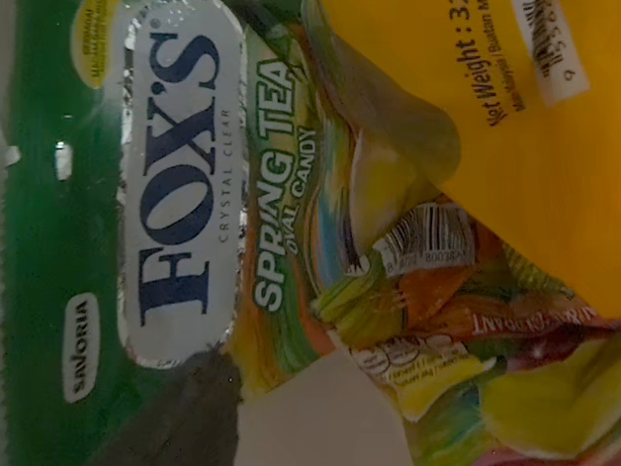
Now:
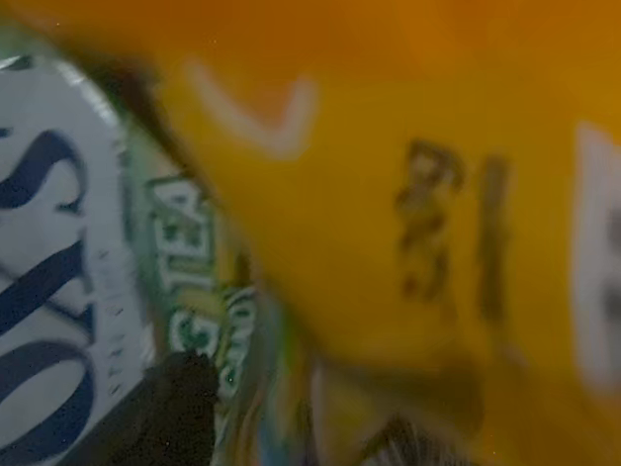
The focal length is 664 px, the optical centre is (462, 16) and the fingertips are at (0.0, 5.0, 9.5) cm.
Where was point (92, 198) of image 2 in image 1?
[221, 78]
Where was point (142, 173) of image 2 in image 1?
[255, 58]
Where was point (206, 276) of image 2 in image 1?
[287, 123]
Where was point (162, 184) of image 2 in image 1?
[266, 64]
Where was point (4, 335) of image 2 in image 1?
[166, 157]
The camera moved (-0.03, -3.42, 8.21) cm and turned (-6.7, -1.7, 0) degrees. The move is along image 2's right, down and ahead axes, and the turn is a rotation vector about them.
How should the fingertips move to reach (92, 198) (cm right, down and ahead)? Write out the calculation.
In image 1: (221, 78)
Lens distortion: small
Without the rotation = (221, 78) rotated by (6.7, 1.7, 0) degrees = (244, 0)
Disparity in y = 0 - 198 = -198 px
Pixels from centre = 0 - 16 = -16 px
Depth = (focal length · move down - pixels from centre · move ahead) / disparity = (664 · (-3.42) - (-16) · 8.21) / (-198) = (-2270.88 - (-131.36)) / (-198) = -2139.52 / (-198) = 10.8 cm
Right of the camera ≈ -6.0 cm
Down from the camera ≈ 2.8 cm
Offset = (right, down, depth) - fingertips = (-6.0, 2.8, 10.8) - (0.0, 5.0, 9.5) = (-6.0, -2.2, 1.3) cm
Between the fingers? no
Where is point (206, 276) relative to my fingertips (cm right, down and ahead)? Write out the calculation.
In image 1: (287, 123)
Lens distortion: small
Without the rotation = (287, 123) rotated by (6.7, 1.7, 0) degrees = (310, 44)
Disparity in y = 44 - 276 = -232 px
Pixels from centre = 44 - 16 = 28 px
Depth = (focal length · move down - pixels from centre · move ahead) / disparity = (664 · (-3.42) - 28 · 8.21) / (-232) = (-2270.88 - 229.88) / (-232) = -2500.76 / (-232) = 10.8 cm
Right of the camera ≈ -4.2 cm
Down from the camera ≈ 4.0 cm
Offset = (right, down, depth) - fingertips = (-4.2, 4.0, 10.8) - (0.0, 5.0, 9.5) = (-4.2, -1.0, 1.3) cm
Between the fingers? no
